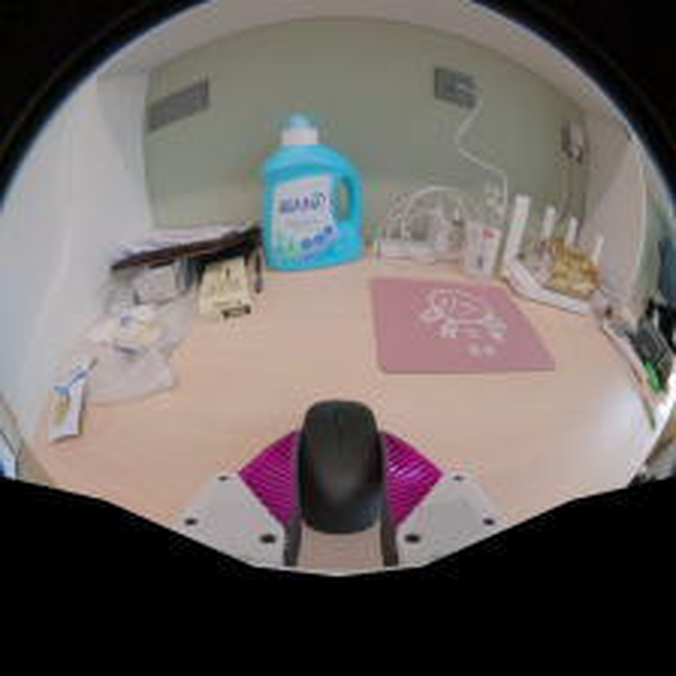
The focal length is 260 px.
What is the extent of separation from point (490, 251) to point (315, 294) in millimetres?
317

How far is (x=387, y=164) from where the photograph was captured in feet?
1.428

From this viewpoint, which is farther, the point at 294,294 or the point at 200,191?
the point at 200,191

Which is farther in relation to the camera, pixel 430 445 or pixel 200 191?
pixel 200 191

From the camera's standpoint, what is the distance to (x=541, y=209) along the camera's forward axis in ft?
1.462

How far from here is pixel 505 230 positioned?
49.3cm

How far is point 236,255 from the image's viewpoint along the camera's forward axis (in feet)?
1.453

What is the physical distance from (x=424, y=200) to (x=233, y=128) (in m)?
0.429

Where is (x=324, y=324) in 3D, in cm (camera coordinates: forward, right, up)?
(33.6, -1.8, 1.6)

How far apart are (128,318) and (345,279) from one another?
344mm

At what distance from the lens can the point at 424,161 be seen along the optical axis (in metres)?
0.425

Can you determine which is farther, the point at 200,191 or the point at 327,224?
the point at 200,191

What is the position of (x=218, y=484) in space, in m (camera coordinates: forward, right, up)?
(0.088, -0.050, -0.061)

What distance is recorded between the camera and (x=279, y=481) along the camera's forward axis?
3.87 inches

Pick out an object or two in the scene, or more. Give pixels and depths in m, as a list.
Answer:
- black rounded computer mouse (342,463): 0.126 m
- pink rectangular mouse mat (457,321): 0.342 m
- blue-and-white plastic detergent bottle (306,188): 0.362 m
- pale wooden desk (273,378): 0.266 m

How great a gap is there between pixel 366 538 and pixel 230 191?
0.613 m

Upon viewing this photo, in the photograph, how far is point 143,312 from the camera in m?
0.311

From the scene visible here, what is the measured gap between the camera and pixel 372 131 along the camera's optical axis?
390 mm
